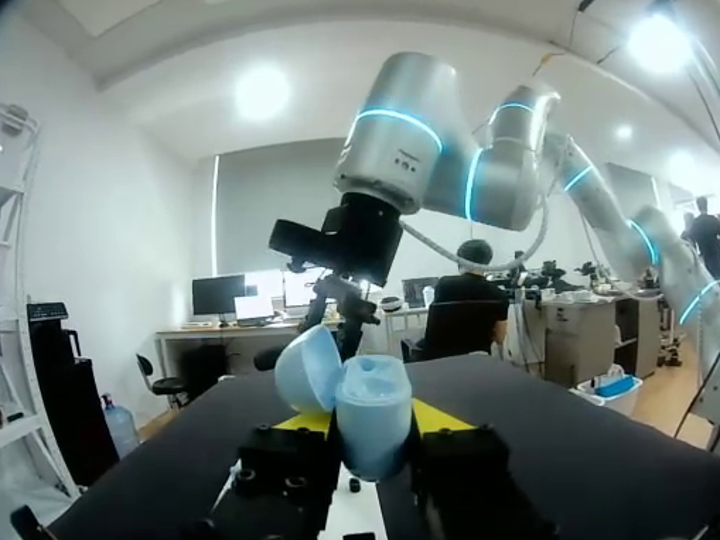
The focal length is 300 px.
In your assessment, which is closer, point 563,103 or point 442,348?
point 442,348

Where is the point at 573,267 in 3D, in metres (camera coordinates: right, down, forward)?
(2.242, -0.060, 2.555)

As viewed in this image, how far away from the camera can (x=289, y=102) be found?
212.9 cm

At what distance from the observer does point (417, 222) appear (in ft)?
8.904

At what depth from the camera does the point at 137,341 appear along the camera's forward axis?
174.2cm

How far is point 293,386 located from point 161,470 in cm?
32.7

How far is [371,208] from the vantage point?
26.9cm

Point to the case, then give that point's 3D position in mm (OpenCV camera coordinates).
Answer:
(374,413), at (4, 45, 85)

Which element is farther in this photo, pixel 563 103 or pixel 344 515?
pixel 563 103

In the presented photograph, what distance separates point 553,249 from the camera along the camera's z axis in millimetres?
2590

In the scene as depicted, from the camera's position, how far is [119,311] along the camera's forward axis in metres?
1.593

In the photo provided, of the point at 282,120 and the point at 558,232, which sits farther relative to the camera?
the point at 558,232

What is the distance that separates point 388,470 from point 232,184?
121.30 inches

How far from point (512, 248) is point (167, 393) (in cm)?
315.6

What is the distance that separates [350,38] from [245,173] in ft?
5.633

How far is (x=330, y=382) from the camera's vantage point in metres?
0.105

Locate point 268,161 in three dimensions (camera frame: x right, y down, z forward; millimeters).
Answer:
(-923, -1091, 2752)

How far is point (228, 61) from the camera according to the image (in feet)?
4.909
